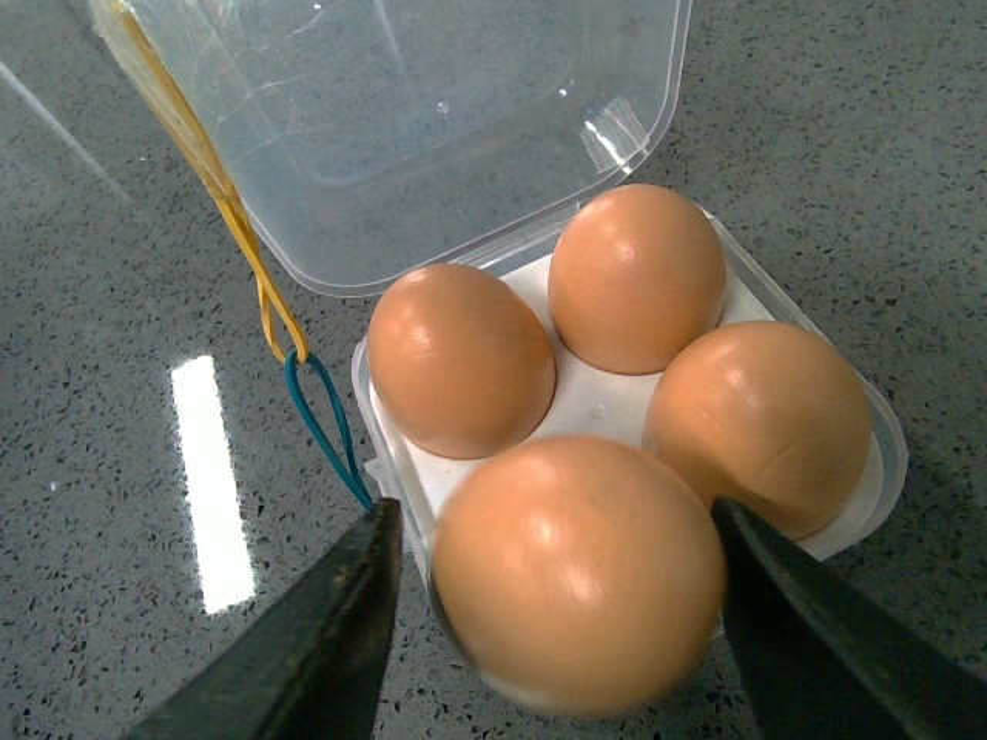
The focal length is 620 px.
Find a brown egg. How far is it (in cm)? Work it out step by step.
Pixel: (580, 571)
Edges: (518, 447), (645, 702)
Size in the image = √((645 - 518)² + (702 - 447)²) = 285 px
True size ≈ 3.7 cm
Depth = focal length × true size / size in the image = 620 × 3.7 / 285 = 8.0 cm
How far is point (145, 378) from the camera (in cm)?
21.2
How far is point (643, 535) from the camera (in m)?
0.08
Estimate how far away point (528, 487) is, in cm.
8.4
